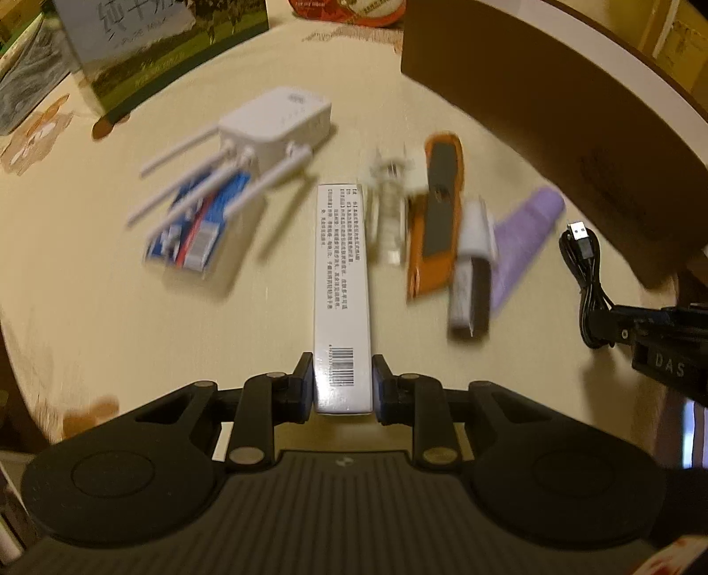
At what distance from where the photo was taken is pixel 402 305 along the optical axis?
199 millimetres

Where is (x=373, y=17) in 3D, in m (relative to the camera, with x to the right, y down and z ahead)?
(0.043, -0.388, 0.370)

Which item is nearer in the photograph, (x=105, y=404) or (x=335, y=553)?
(x=335, y=553)

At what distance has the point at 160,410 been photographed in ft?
0.250

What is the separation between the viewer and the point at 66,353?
0.596ft

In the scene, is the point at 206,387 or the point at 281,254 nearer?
the point at 206,387

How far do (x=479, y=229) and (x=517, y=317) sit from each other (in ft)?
0.206

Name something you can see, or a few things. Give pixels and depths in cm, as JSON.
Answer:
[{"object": "bench", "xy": [89, 288], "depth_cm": 20.5}, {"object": "orange knife", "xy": [436, 212], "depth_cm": 20.7}]

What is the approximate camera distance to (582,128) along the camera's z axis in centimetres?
18.4

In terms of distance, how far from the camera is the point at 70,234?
9.05 inches

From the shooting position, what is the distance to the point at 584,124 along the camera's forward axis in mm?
180

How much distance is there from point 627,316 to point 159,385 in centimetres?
29.5

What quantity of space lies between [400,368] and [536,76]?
0.795ft

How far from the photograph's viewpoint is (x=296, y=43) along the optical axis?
35.9cm

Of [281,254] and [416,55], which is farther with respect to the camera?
[416,55]

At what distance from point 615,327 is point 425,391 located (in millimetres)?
157

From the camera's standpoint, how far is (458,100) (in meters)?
0.279

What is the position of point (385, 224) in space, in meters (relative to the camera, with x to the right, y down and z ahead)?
(0.026, -0.035, 0.201)
